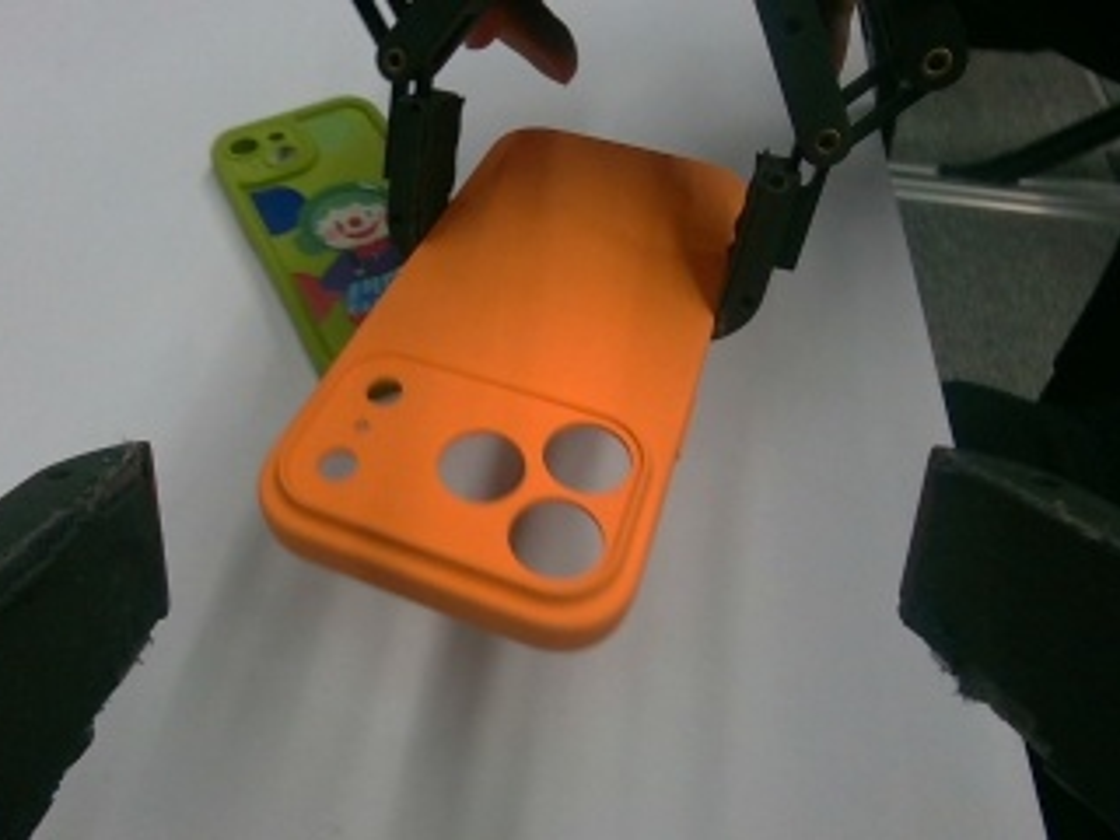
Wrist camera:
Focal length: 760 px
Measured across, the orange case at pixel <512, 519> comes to 7.3 centimetres.
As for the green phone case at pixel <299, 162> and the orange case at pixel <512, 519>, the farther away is the green phone case.
